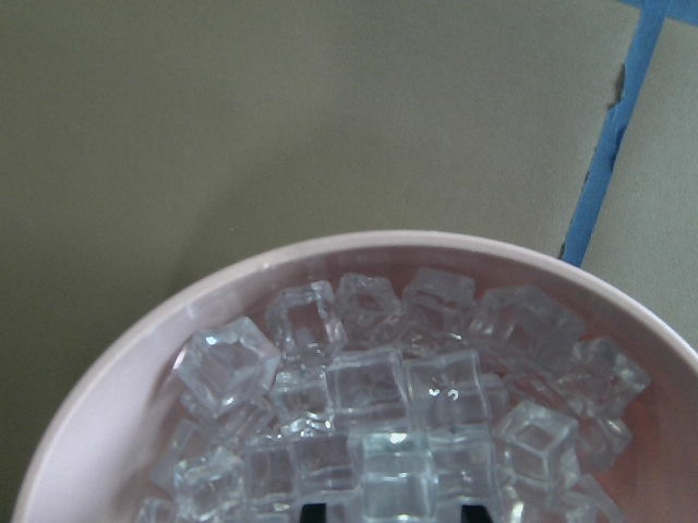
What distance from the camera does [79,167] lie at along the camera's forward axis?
0.214m

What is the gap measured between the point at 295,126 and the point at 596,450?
0.165 meters

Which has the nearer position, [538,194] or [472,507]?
[472,507]

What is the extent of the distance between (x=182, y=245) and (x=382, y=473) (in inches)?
4.95

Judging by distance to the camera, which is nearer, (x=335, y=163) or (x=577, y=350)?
(x=577, y=350)

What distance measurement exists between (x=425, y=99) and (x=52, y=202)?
0.539 feet

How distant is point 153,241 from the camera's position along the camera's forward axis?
0.217 metres

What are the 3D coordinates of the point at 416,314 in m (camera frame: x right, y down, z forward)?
(0.022, 0.018, 0.170)

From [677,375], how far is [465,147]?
0.120 meters

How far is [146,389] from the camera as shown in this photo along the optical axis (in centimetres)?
16.0

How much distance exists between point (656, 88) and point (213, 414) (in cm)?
21.8

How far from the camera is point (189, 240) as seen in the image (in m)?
0.217

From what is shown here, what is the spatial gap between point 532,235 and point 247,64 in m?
0.141

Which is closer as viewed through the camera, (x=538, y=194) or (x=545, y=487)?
(x=545, y=487)

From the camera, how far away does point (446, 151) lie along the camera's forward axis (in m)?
0.213

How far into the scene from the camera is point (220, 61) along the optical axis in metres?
0.210

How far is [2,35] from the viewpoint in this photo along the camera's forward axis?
0.208 meters

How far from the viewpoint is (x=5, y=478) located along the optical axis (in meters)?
0.226

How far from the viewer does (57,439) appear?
0.123m

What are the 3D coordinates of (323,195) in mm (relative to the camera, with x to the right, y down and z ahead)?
(-12, -27, 215)

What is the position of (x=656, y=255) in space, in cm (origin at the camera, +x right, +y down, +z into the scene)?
(13.2, -0.2, 21.7)
